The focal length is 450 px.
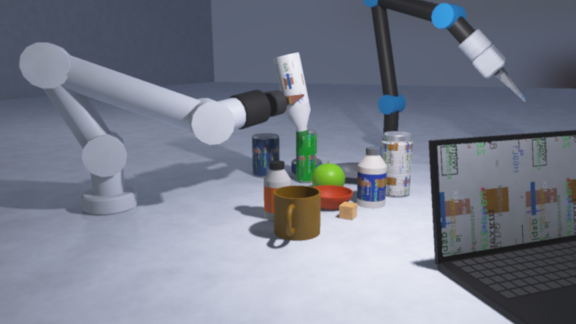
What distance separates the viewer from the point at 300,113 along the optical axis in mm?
1054

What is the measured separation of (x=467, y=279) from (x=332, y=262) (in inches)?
7.69

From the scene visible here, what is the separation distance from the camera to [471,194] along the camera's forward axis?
68.8cm

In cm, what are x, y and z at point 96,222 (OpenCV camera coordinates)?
(-37.2, 11.8, 88.7)

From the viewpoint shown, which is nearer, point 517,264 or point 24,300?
point 24,300

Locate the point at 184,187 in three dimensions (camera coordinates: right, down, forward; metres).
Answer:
(-0.258, 0.062, 1.131)

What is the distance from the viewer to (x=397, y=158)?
1.01 metres

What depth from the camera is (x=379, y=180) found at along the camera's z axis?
0.95 metres

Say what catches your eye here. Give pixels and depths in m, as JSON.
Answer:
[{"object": "jar", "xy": [398, 162], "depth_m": 1.010}, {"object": "bottle", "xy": [292, 87], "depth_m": 1.041}, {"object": "can", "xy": [306, 156], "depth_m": 1.137}]

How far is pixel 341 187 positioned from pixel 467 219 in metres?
0.35

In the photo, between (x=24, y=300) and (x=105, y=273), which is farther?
(x=105, y=273)

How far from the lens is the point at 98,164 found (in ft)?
2.98

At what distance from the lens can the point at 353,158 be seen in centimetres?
144.6

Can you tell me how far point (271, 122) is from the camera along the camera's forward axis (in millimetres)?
2267

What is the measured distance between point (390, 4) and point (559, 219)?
0.78 meters

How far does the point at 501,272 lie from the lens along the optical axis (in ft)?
2.09

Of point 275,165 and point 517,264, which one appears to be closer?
point 517,264

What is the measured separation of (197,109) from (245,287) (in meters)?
0.38
